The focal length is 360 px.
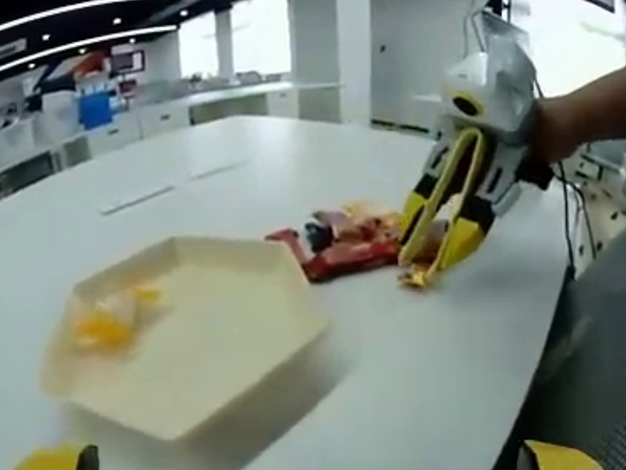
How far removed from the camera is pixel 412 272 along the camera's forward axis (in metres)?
0.313

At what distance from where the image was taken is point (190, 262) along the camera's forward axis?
0.323 meters

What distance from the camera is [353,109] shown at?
4.273 meters

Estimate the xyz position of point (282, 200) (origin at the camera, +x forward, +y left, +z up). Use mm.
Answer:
(492, 42, 48)

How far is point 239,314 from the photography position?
266 mm

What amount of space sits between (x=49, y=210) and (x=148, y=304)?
50.1 centimetres

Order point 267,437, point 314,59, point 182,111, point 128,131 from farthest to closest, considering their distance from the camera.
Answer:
1. point 314,59
2. point 182,111
3. point 128,131
4. point 267,437

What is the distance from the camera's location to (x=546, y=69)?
10.477 feet

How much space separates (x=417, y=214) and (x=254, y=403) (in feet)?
0.701

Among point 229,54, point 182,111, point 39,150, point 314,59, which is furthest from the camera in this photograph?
point 229,54

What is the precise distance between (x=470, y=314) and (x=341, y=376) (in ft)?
0.417

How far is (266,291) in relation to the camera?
29.1 cm

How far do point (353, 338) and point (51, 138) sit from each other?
2557mm

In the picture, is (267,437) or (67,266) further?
(67,266)

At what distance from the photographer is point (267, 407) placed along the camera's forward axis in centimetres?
19.4

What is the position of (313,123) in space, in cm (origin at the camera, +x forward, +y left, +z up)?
(108.9, -0.1, 35.6)

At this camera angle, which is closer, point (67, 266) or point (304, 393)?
point (304, 393)

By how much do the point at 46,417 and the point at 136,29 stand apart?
7.464 m

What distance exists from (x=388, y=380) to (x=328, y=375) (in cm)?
4.0

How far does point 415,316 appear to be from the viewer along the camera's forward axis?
0.267m

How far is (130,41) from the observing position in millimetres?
5566

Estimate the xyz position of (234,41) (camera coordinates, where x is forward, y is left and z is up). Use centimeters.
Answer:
(550.4, 133.2, 348.6)
